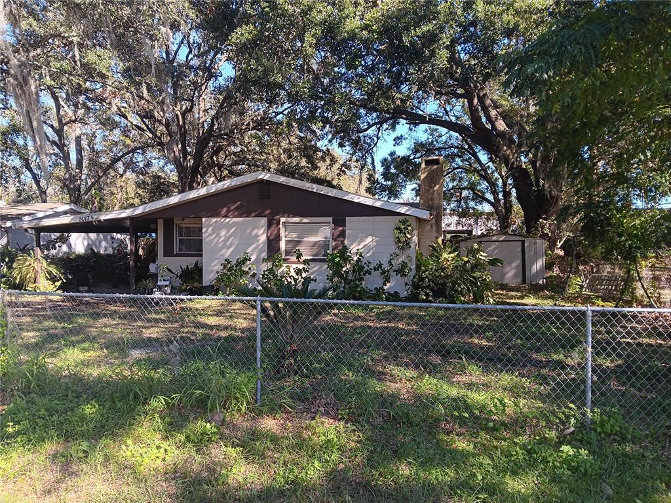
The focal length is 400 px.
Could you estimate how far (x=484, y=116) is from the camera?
1653cm

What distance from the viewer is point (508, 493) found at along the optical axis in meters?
2.68

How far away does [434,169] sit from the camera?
12609mm

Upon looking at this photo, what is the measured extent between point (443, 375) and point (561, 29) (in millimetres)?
4379

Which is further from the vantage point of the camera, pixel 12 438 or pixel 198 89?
pixel 198 89

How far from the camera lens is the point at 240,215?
11547 millimetres

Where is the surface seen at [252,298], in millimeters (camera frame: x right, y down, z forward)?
(-769, 441, 3723)

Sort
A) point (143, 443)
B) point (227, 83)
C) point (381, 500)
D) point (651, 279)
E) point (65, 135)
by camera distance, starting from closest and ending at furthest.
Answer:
point (381, 500) → point (143, 443) → point (651, 279) → point (227, 83) → point (65, 135)

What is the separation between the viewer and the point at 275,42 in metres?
11.5

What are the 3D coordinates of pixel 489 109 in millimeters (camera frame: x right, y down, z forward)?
(5671, -5214, 14750)

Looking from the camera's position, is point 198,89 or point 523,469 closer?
point 523,469

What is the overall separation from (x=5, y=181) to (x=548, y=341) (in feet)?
97.0

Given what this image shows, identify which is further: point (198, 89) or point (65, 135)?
point (65, 135)

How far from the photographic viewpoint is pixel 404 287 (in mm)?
10867

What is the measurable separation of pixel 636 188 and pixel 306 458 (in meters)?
8.63

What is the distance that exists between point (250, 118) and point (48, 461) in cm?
1468

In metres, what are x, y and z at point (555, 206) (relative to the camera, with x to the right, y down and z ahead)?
(9.06, -1.84, 16.48)

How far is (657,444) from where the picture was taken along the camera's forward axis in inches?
127

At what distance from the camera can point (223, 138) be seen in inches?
694

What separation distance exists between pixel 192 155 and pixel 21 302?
31.8ft

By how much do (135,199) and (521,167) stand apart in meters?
22.5

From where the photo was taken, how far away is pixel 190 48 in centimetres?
1457

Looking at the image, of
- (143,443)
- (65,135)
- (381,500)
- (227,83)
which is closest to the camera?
(381,500)
